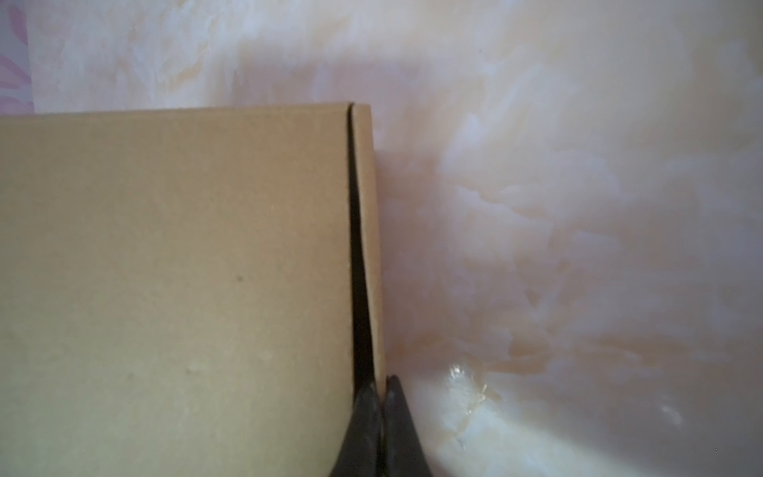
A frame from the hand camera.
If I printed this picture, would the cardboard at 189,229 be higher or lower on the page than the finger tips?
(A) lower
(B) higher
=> B
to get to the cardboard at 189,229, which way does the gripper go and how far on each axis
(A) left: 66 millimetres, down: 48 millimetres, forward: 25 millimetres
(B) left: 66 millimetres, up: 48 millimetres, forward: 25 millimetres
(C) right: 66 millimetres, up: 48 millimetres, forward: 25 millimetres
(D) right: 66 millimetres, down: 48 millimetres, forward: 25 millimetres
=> B
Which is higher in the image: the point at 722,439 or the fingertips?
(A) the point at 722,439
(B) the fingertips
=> B
